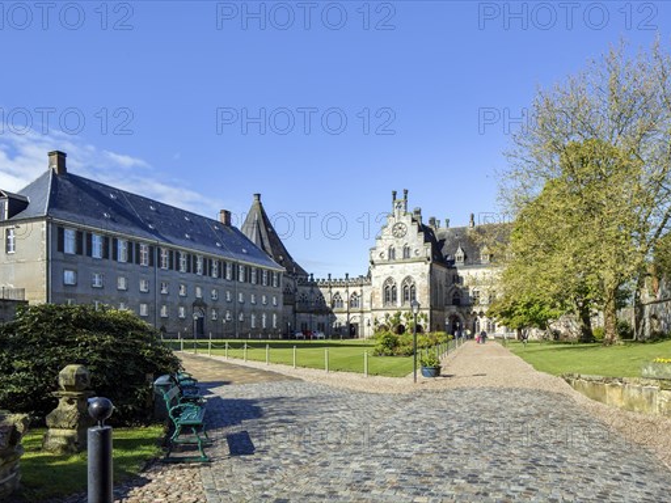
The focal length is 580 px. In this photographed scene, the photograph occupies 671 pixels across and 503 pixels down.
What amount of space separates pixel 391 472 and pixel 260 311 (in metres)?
59.3

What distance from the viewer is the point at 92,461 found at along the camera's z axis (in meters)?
3.75

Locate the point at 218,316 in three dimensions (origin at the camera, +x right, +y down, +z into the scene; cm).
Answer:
(-1176, 652, 5813)

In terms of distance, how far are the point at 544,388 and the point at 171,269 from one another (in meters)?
40.3

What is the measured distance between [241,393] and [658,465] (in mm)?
10908

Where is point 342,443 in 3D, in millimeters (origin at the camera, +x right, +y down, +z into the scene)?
(124, 3280, 9858)

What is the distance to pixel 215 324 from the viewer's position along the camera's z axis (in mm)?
57667

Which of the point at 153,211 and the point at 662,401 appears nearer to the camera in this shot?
the point at 662,401

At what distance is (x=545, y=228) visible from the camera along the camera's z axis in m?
30.7

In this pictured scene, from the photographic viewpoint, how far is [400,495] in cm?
691

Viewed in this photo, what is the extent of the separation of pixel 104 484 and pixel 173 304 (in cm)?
4976

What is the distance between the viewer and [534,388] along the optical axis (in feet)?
58.0

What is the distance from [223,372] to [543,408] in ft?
41.4

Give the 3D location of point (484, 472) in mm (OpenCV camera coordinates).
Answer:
(2057, 3054, 7948)

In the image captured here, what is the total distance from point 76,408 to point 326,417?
530 centimetres

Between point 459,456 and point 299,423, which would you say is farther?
point 299,423

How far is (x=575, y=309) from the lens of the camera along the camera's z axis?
133 ft

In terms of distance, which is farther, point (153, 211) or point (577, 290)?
point (153, 211)

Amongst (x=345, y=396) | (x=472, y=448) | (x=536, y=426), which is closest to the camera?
(x=472, y=448)

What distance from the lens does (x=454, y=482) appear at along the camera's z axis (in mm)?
7429

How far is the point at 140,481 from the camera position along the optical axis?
25.2 feet

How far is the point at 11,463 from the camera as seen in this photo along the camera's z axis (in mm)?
6614

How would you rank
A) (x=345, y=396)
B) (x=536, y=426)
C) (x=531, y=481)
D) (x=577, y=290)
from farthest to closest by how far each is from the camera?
(x=577, y=290)
(x=345, y=396)
(x=536, y=426)
(x=531, y=481)
